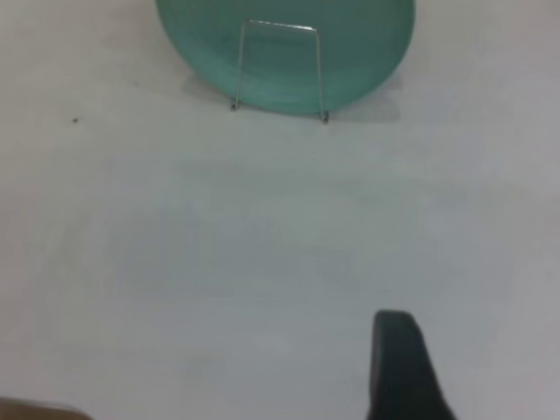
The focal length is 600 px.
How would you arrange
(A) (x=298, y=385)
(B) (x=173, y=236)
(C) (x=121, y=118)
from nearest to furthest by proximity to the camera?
(A) (x=298, y=385)
(B) (x=173, y=236)
(C) (x=121, y=118)

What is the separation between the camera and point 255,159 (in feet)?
1.72

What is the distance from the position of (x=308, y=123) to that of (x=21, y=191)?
0.25 m

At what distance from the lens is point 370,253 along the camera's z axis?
0.48 metres

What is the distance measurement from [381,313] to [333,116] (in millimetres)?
192

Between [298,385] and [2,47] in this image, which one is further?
[2,47]

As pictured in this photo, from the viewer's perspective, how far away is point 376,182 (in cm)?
51.4

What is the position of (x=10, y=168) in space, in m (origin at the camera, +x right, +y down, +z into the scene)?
(-0.231, -0.036, 0.514)

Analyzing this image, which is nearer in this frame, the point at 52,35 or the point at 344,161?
the point at 344,161

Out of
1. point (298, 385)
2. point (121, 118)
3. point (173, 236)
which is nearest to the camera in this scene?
point (298, 385)

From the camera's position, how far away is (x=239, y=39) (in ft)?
1.75

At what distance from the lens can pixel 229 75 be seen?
21.51 inches

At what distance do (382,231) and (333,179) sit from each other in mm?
62

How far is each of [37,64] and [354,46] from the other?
0.30 m

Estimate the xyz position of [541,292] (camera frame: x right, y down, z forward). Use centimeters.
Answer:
(20.0, 6.3, 46.7)

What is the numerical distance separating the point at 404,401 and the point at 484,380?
1.230 feet

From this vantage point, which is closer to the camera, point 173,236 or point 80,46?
point 173,236

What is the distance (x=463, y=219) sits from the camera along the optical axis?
49.8 cm

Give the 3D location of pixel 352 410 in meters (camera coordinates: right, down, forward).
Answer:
(0.050, 0.139, 0.419)

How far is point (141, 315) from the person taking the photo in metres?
0.45

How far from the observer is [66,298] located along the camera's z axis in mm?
456

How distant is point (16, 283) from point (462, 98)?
1.375 ft

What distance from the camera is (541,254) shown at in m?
0.48
